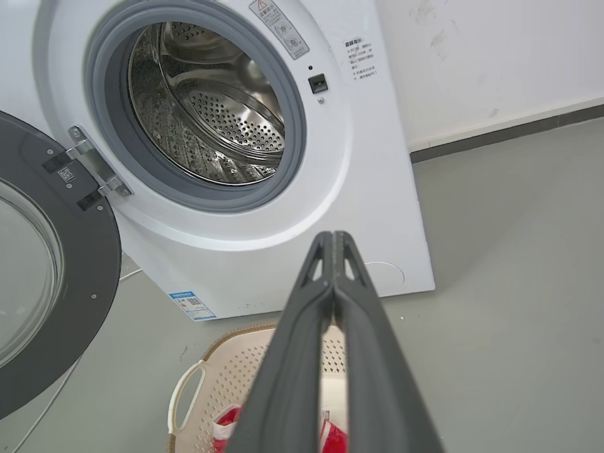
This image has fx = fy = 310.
**Question:** Please determine how far apart the point at (116, 399) and the point at (221, 407) are. Use m. Number only.
**Answer:** 0.394

**Question:** Please determine how far apart the point at (511, 25) and the point at (48, 53) are. Use m. Number only.
**Answer:** 1.032

**Question:** Please determine how far apart the point at (531, 435) and the point at (184, 290) are. Use m. Number only.
**Answer:** 0.711

**Question:** Depth to the point at (43, 306), please. Use m. Number only.
**Answer:** 0.501

**Question:** Is the camera more than 0.2 metres away from the point at (221, 407)?
**Answer:** Yes

